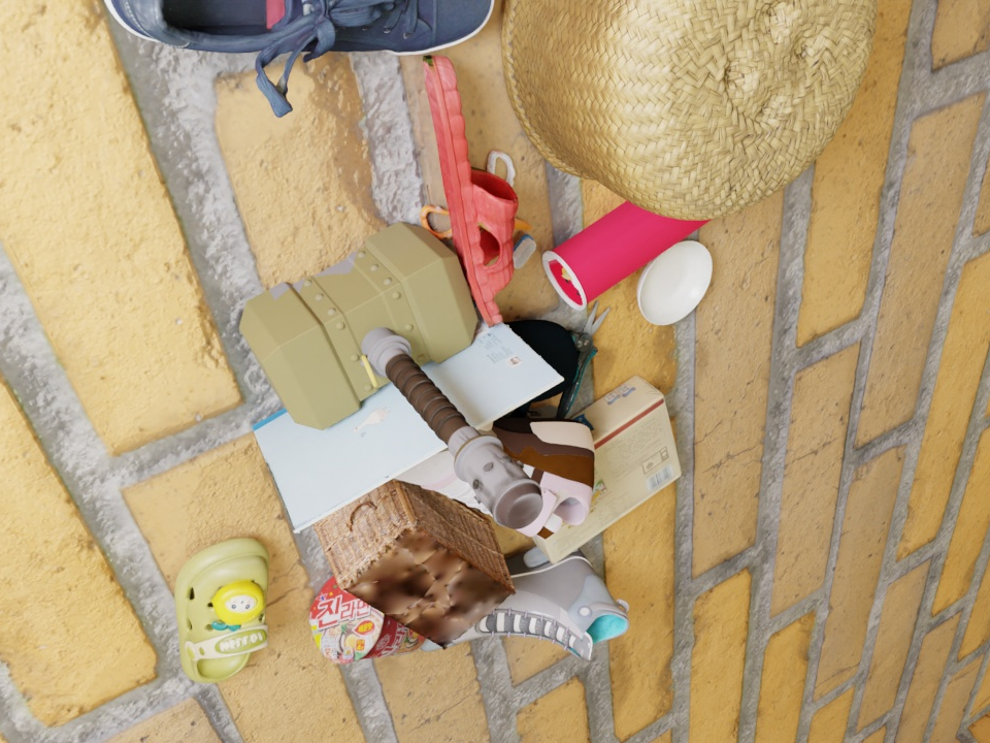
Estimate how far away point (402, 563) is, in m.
0.941
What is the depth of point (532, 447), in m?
0.896
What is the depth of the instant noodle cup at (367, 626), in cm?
106.2
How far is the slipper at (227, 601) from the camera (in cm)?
95.1
